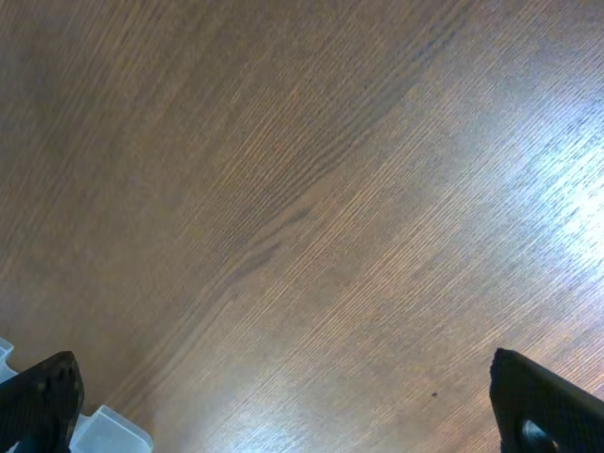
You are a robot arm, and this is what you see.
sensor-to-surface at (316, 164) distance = 0.311 metres.
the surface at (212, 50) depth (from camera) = 0.290 metres.
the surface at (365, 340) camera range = 0.355 metres.
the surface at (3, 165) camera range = 0.325 metres.
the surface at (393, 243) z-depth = 0.327 metres.
